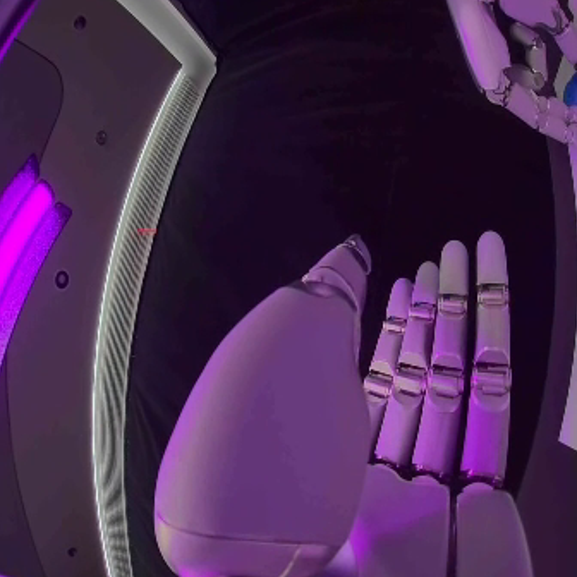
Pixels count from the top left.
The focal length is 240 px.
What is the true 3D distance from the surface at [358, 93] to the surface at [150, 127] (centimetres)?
Straight line: 120.3 cm.

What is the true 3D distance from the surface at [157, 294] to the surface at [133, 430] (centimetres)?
Close to 59.2 cm.

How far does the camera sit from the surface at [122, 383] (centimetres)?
I'd estimate 106.4 cm.

